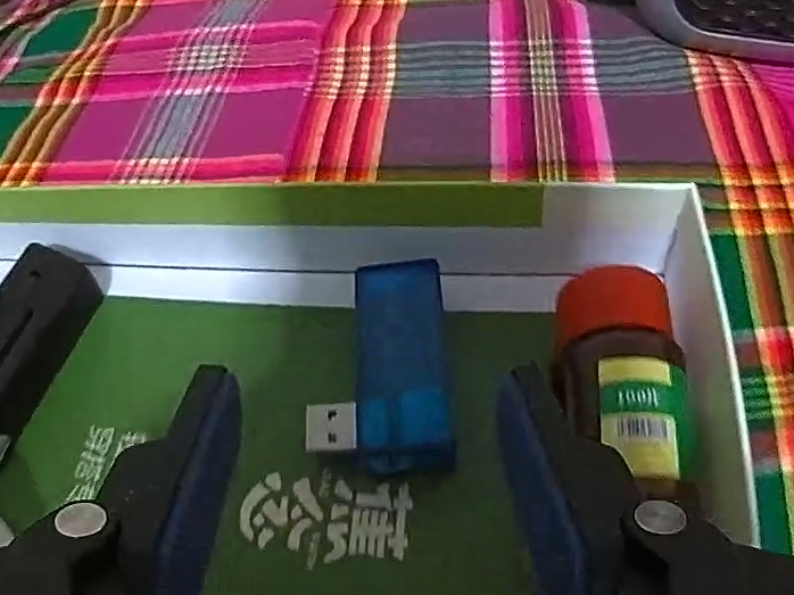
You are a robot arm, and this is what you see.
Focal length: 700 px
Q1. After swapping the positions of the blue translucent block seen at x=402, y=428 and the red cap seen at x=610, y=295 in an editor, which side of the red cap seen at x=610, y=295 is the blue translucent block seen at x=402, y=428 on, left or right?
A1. right

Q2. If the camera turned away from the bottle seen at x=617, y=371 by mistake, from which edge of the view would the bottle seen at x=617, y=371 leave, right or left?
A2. right

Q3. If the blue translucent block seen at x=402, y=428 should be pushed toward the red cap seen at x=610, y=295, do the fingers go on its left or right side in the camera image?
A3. left

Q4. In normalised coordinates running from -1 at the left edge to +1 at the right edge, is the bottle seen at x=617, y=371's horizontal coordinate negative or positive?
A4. positive

